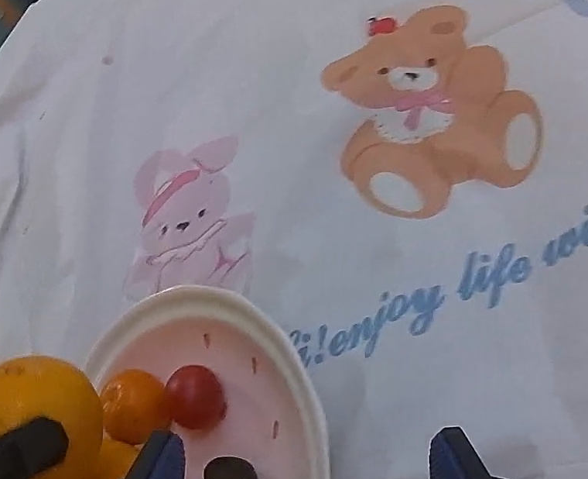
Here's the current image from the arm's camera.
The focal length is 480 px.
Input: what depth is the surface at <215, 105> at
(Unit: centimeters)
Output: about 33.8 centimeters
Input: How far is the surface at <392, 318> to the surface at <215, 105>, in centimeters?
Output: about 21.8 centimeters
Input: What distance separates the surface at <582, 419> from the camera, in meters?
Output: about 0.136 meters
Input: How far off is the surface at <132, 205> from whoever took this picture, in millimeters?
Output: about 343 millimeters
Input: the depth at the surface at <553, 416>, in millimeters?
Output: about 143 millimeters
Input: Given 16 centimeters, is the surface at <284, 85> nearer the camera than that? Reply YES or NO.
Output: NO
